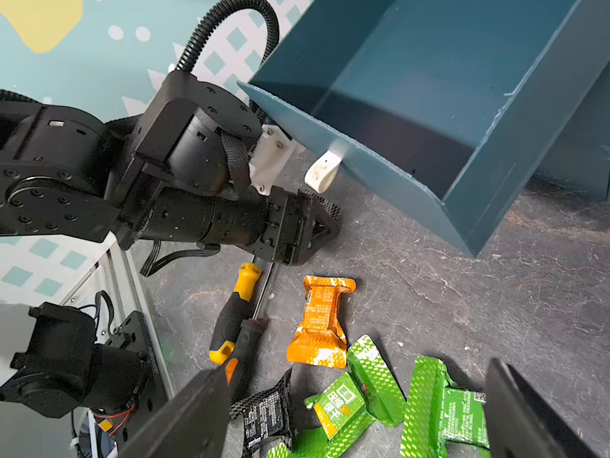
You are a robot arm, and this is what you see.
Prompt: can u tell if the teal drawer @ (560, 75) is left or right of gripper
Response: Confirmed: right.

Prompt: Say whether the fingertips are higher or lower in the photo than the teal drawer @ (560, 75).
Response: The fingertips are lower in the photo.

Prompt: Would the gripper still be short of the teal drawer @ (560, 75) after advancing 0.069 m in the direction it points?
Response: yes

